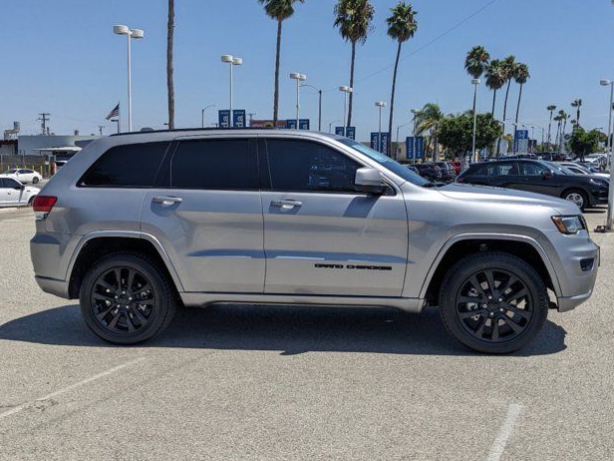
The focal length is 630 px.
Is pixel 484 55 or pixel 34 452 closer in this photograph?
pixel 34 452

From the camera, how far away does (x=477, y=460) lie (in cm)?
338

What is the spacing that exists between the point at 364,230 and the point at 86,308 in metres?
2.47

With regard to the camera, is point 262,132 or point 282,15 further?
point 282,15

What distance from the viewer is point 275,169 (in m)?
5.29

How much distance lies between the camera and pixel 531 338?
5.10 m

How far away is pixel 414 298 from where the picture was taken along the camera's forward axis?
16.8 feet

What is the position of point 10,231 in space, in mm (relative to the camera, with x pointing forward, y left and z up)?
(15825, 7388, -37)

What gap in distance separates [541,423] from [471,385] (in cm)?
69

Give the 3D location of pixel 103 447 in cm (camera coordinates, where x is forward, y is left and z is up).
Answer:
(356, 114, -121)

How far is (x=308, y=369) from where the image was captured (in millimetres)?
4841

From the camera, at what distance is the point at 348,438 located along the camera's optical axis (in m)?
3.63

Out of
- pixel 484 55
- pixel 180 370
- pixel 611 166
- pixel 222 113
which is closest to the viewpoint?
pixel 180 370

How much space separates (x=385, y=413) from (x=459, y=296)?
4.79ft

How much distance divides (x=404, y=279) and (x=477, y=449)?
5.82 ft

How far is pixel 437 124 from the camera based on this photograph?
7754cm

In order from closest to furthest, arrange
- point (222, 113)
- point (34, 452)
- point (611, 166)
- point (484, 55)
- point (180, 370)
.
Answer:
point (34, 452)
point (180, 370)
point (611, 166)
point (222, 113)
point (484, 55)

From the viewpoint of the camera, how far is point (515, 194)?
5281mm

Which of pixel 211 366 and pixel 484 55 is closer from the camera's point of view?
pixel 211 366

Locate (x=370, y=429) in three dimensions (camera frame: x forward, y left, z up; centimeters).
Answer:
(376, -37, -117)

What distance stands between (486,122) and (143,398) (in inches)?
2668

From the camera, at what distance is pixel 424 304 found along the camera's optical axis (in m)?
5.18

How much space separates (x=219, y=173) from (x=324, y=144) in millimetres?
915
